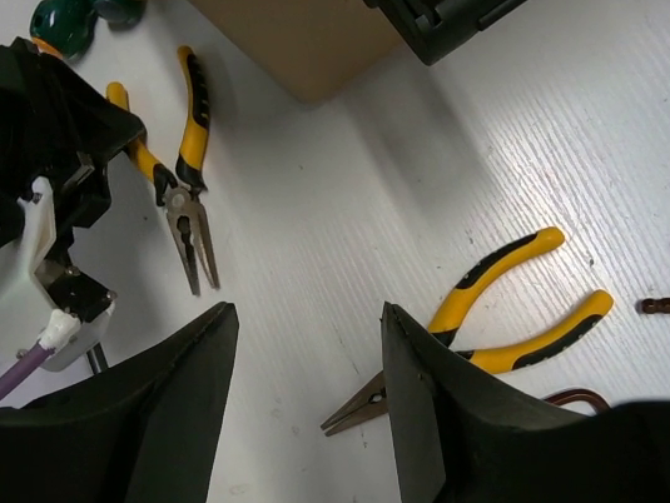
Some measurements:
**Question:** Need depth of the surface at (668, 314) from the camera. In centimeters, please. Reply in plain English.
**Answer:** From where the picture was taken, the surface at (668, 314) is about 24 cm away.

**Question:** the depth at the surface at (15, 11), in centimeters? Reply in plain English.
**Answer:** Along the camera's viewing axis, the surface at (15, 11) is 38 cm out.

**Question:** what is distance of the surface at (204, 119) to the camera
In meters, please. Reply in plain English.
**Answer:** In camera coordinates, the surface at (204, 119) has a depth of 0.32 m.

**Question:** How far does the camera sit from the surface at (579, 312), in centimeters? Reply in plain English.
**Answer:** Along the camera's viewing axis, the surface at (579, 312) is 24 cm out.

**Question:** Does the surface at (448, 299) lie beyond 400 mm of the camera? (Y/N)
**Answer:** N

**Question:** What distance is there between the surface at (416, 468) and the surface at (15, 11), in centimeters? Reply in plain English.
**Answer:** The real-world distance between the surface at (416, 468) and the surface at (15, 11) is approximately 46 cm.

